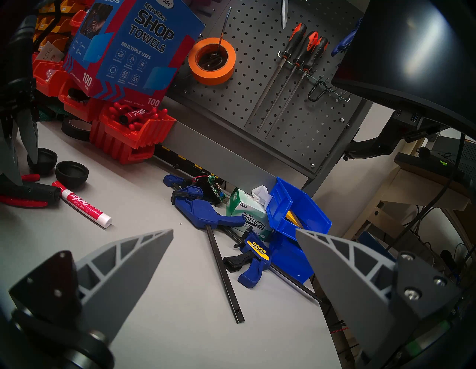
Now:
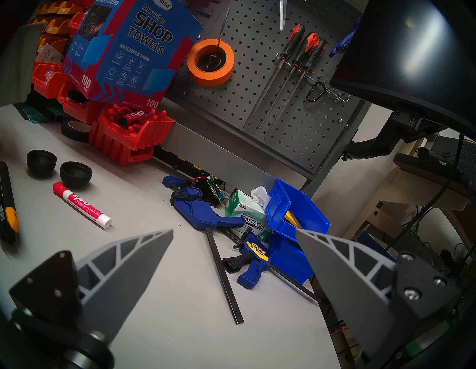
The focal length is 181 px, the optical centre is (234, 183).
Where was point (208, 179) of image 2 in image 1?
[209, 178]
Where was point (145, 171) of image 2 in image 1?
[146, 170]
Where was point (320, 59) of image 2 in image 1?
[321, 58]
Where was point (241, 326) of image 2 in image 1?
[242, 325]
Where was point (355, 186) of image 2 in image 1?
[356, 185]
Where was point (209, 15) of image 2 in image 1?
[210, 14]
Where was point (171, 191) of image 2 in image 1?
[172, 190]
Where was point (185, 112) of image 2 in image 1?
[186, 111]
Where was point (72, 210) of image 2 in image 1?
[72, 209]
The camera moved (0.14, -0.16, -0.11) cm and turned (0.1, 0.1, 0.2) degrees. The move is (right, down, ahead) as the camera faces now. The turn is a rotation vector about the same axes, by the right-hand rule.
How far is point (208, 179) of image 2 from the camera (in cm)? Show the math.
Match in image 1: (209, 178)
Lens distortion: small
With the camera's turn undone = (209, 178) rotated by (-0.1, -0.1, -0.2) degrees = (209, 178)
Parallax in x = 209 − 208 = 1 px, too small to triangulate
Depth ≈ 50.0 cm
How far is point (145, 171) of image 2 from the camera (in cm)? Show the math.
Match in image 1: (146, 170)
Lens distortion: small
With the camera's turn undone = (146, 170) rotated by (-0.1, -0.1, -0.2) degrees = (146, 171)
Parallax in x = 146 − 145 = 1 px, too small to triangulate
Depth ≈ 49.4 cm
